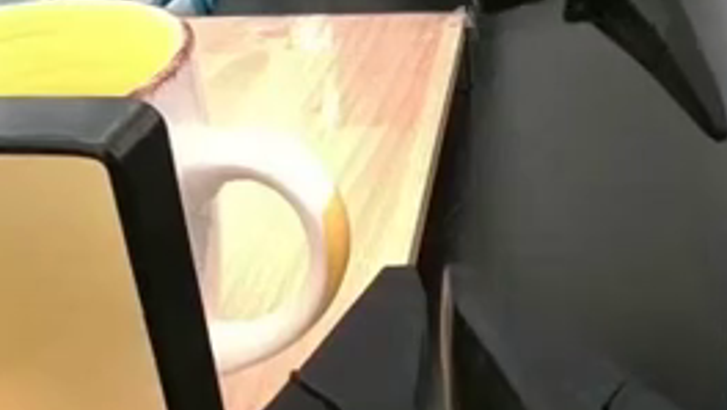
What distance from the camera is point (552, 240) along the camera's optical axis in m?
0.368

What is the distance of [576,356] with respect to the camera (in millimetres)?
80

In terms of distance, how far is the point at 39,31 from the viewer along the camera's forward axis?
22.3 centimetres

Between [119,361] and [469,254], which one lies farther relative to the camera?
[469,254]

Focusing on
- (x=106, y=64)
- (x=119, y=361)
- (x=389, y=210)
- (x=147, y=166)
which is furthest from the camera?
(x=389, y=210)

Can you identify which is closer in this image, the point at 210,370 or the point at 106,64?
the point at 210,370

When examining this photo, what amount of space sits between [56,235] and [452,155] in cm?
28.8

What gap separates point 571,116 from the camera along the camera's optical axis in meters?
0.460

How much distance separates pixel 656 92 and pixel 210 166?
34.1cm

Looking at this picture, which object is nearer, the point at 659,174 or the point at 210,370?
the point at 210,370

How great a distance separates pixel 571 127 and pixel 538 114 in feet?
0.072

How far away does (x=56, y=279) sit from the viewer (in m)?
0.172

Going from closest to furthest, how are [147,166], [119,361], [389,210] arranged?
1. [147,166]
2. [119,361]
3. [389,210]

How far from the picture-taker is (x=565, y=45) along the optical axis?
53.6 cm

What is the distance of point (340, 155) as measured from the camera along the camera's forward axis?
1.225 ft

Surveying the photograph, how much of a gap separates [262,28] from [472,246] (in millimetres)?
203

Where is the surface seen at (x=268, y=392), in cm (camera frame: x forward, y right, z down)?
(24.7, -2.6, 5.1)

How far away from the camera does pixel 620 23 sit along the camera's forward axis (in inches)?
12.71

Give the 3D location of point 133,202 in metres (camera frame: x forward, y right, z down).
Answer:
(0.090, -0.023, 0.000)

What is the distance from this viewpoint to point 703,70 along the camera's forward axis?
294 millimetres

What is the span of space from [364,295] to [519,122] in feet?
1.226

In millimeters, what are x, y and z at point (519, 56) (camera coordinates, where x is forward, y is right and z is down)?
(530, 92, -89)

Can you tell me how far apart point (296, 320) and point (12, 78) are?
0.311 feet
